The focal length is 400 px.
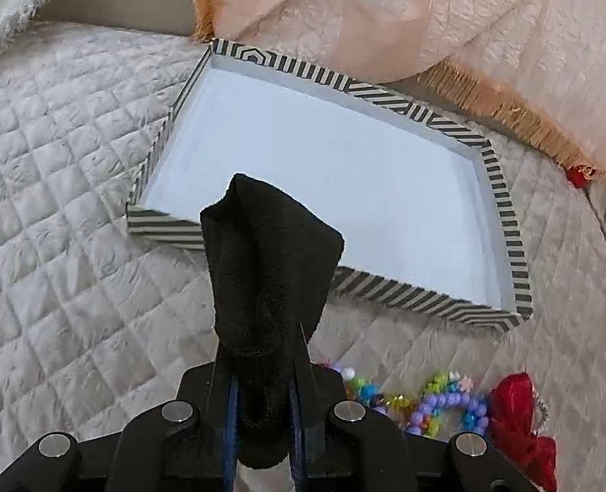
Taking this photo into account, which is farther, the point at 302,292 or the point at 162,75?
the point at 162,75

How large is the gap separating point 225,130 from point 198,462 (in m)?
0.304

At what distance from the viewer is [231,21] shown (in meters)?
0.391

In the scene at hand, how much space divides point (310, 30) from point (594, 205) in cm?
56.7

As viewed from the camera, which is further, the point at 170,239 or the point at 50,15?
the point at 50,15

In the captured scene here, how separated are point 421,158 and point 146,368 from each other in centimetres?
33.3

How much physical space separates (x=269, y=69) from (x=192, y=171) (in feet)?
0.510

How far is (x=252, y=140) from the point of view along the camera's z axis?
0.335 metres

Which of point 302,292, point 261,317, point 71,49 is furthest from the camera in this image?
point 71,49

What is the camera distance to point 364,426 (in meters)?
0.074

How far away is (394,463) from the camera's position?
6.4 cm

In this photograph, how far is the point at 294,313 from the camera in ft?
0.378

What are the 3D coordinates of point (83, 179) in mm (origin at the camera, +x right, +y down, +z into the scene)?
(-166, -51, 267)

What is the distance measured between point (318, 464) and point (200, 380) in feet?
0.128

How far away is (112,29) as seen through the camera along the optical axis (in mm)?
401

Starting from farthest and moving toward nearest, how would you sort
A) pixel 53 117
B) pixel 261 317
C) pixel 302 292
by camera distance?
pixel 53 117 → pixel 302 292 → pixel 261 317

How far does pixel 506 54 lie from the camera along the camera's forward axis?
0.404m

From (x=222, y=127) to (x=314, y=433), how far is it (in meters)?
0.303

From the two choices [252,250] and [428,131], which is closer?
[252,250]

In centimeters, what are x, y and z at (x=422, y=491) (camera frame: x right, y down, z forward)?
(2.6, 4.9, 6.8)

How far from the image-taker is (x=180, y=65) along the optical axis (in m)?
0.373

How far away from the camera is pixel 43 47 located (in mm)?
333

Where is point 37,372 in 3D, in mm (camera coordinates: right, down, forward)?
(-152, 75, 185)
